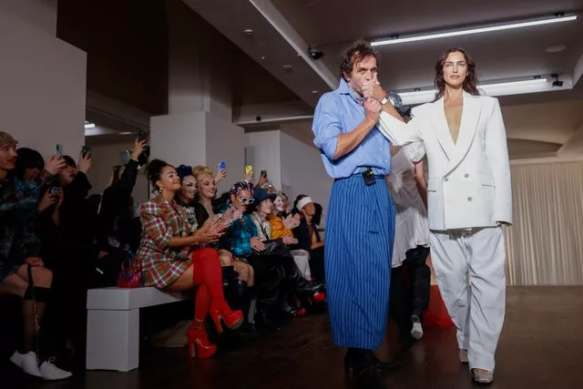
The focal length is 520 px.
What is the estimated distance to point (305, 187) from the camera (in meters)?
7.56

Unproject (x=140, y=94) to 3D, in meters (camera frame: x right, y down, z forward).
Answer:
(-2.38, -1.58, 8.18)

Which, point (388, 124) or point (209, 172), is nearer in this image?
point (388, 124)

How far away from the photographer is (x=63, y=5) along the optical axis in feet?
17.8

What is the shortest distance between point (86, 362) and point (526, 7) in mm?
4759

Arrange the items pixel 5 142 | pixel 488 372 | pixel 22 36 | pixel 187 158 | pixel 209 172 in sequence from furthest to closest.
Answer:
1. pixel 187 158
2. pixel 209 172
3. pixel 22 36
4. pixel 5 142
5. pixel 488 372

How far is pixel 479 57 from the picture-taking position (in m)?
6.18

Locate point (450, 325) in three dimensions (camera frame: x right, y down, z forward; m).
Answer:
(1.19, 0.98, 3.87)

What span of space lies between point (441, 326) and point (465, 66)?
7.32ft

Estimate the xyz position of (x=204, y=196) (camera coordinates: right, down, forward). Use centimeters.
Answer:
(-65, 1, 386)

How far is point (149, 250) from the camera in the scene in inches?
116

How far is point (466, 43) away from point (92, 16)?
4.13 m

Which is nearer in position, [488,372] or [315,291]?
[488,372]

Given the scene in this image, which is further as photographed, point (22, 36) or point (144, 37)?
point (144, 37)

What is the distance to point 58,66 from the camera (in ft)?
11.6

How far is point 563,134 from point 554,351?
7997 mm

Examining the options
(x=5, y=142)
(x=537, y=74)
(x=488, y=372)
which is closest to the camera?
(x=488, y=372)

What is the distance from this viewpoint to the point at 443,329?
3725 mm

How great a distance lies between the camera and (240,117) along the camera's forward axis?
28.2 ft

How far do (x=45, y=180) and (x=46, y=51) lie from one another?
3.73 ft

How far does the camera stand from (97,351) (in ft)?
8.57

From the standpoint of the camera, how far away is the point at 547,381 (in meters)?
2.12

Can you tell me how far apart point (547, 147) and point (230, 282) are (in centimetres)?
908
